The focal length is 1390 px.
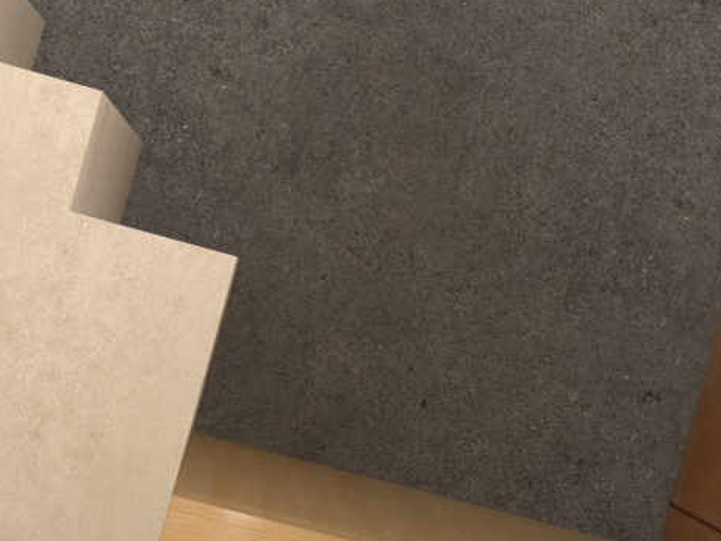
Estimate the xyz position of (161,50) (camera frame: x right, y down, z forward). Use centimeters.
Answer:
(-40, -44, 281)

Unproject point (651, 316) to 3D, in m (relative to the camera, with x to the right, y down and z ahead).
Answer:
(0.61, 0.10, 2.90)

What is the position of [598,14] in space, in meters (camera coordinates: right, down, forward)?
(0.50, -0.53, 2.89)

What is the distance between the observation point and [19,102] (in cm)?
200

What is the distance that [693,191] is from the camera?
2.91 m

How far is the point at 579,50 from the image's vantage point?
9.47 ft

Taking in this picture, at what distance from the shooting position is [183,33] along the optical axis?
2.82m

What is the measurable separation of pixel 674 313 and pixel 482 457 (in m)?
0.51

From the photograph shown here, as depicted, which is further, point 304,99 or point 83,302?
point 304,99

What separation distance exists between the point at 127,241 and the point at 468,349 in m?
1.04

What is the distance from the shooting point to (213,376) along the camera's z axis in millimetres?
2822

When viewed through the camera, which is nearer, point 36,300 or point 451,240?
point 36,300

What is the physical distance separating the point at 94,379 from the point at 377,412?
0.95 m

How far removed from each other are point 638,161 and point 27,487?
1488 millimetres

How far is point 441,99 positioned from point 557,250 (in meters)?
0.40

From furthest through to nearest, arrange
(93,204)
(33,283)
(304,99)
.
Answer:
(304,99)
(93,204)
(33,283)

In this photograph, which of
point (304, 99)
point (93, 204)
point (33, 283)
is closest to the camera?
point (33, 283)

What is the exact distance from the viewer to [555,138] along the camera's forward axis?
2.88m

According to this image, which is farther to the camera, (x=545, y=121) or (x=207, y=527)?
(x=545, y=121)

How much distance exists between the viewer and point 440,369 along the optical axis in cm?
286

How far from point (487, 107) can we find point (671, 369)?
0.67 meters

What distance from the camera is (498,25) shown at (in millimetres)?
2872

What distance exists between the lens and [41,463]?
2.01 meters
